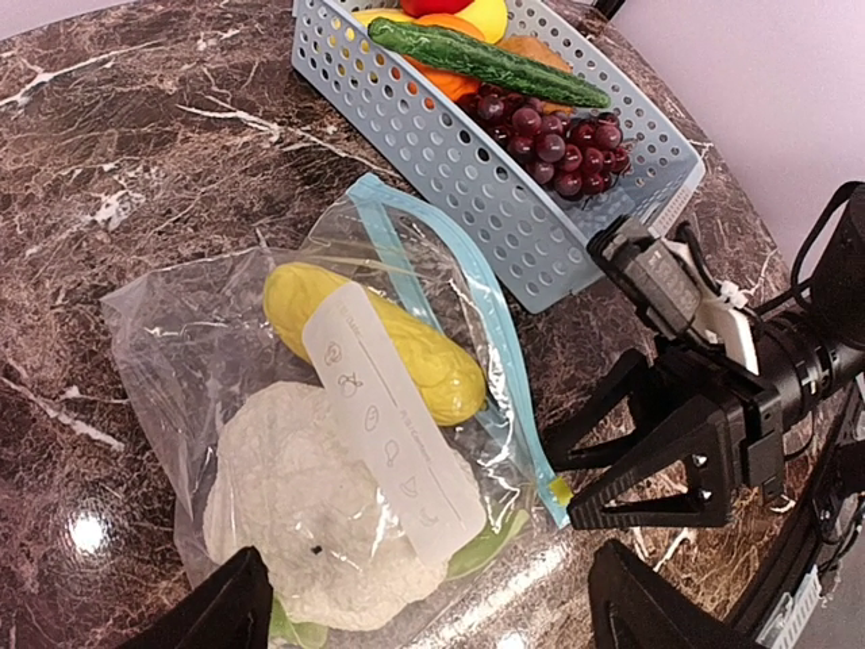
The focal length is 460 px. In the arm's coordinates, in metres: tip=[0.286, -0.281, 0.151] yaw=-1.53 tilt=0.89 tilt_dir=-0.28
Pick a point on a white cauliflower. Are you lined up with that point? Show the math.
White cauliflower: pixel (311, 507)
Where the gripper would land, going straight down: (353, 549)
Error right in the image ~ -0.015 m
Error up in the image ~ 0.016 m
Image right, in the arm's axes = (cos(yaw), sin(yaw)) = (cos(-1.53), sin(-1.53)) = (0.041, -0.999)
Image up, in the arm's axes = (-sin(yaw), cos(yaw)) = (0.999, 0.041)
Move = error right * image right + error up * image up = -0.015 * (0.041, -0.999) + 0.016 * (0.999, 0.041) = (0.015, 0.016) m
New position = tip + move = (0.286, -0.281) + (0.015, 0.016) = (0.301, -0.265) m
Distance to move = sqrt(0.015**2 + 0.016**2) = 0.022 m
Lined up (within 0.02 m)? 0.022 >= 0.02, so no
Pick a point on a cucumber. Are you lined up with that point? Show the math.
Cucumber: pixel (473, 57)
Where the gripper would land, going straight down: (353, 549)
Error right in the image ~ 0.053 m
Error up in the image ~ 0.266 m
Image right, in the arm's axes = (cos(yaw), sin(yaw)) = (cos(-1.53), sin(-1.53)) = (0.041, -0.999)
Image up, in the arm's axes = (-sin(yaw), cos(yaw)) = (0.999, 0.041)
Move = error right * image right + error up * image up = 0.053 * (0.041, -0.999) + 0.266 * (0.999, 0.041) = (0.268, -0.042) m
New position = tip + move = (0.286, -0.281) + (0.268, -0.042) = (0.554, -0.323) m
Distance to move = sqrt(0.268**2 + (-0.042)**2) = 0.271 m
Lined up (within 0.02 m)? 0.271 >= 0.02, so no
